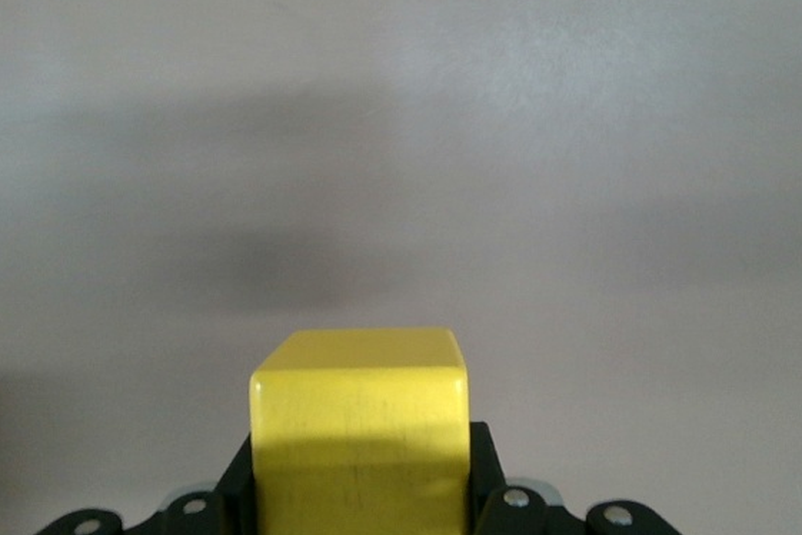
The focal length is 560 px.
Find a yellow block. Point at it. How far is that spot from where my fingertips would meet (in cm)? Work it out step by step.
Where the fingertips would meet: at (370, 448), depth ≈ 16.4 cm
Yellow block: at (360, 415), depth ≈ 12.9 cm
Ahead = object depth - fingertip depth = 12.9 - 16.4 = -3.5 cm
Right of the fingertips ≈ 0.0 cm
Down from the fingertips ≈ -2.0 cm
Straight-line distance = √(ahead² + right² + down²) = √((-3.5)² + 0.0² + (-2.0)²) = 4.0 cm
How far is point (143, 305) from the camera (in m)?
0.38
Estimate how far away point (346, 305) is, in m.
0.38
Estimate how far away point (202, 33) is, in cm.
33.3
